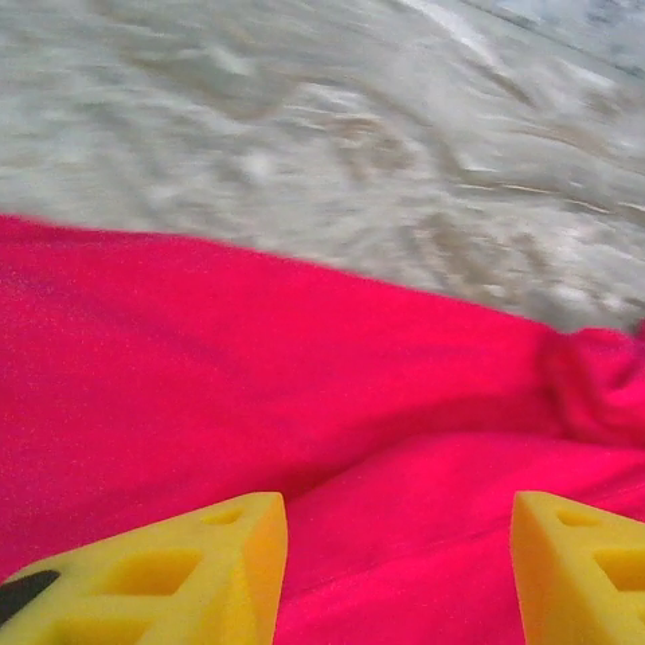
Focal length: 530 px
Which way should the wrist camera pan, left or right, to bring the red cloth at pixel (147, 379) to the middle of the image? Left.
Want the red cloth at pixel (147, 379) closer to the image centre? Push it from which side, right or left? Left.
